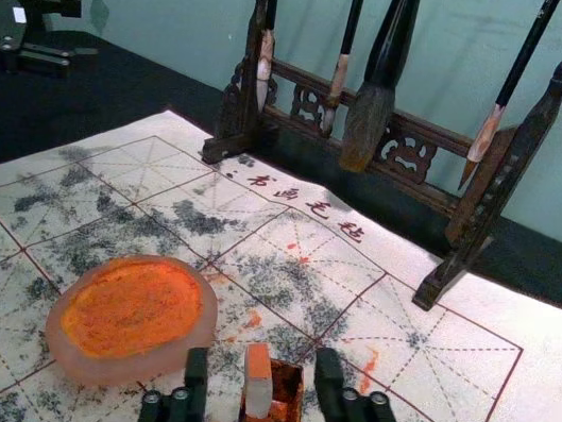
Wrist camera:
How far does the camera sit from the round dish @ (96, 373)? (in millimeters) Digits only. 231
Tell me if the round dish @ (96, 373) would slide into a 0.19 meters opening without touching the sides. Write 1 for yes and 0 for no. 1
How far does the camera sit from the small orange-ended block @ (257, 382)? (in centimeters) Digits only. 14.7
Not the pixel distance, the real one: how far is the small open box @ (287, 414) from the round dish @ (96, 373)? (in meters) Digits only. 0.107
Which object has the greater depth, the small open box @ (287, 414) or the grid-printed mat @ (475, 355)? grid-printed mat
